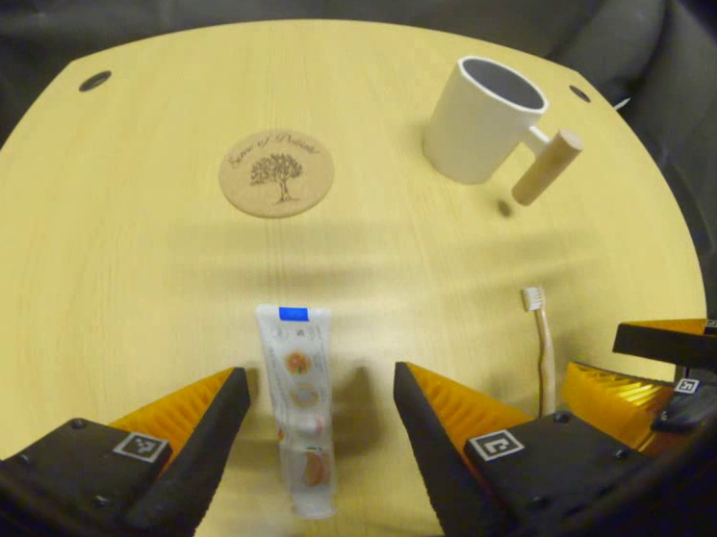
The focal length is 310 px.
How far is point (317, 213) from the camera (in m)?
0.241
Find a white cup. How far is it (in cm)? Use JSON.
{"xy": [491, 108], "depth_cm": 18.9}
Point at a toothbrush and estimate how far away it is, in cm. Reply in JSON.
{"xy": [534, 294], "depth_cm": 21.3}
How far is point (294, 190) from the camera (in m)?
0.249
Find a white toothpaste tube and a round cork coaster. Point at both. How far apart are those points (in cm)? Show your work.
White toothpaste tube: at (294, 327), depth ≈ 19.0 cm
Round cork coaster: at (277, 168), depth ≈ 25.7 cm
Gap in the image plane ≈ 13.3 cm
Depth gap = 25.7 - 19.0 = 6.7 cm
Straight-line distance = √(gap in the image plane² + depth gap²) = √(13.3² + 6.7²) = 14.9 cm
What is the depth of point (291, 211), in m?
0.239
